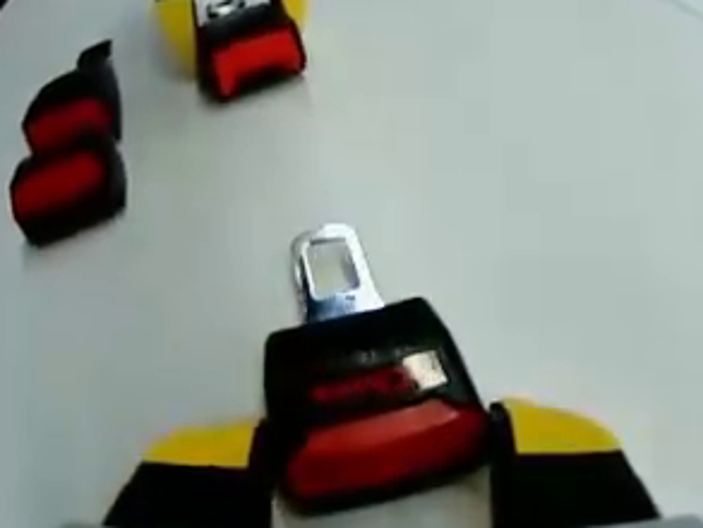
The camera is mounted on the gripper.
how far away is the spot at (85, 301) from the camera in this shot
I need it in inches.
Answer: 6.8 inches.
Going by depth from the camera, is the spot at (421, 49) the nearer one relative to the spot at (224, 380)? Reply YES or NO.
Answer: NO.
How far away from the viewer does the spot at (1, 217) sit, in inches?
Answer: 8.4 inches.
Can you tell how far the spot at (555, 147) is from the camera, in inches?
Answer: 7.5 inches.
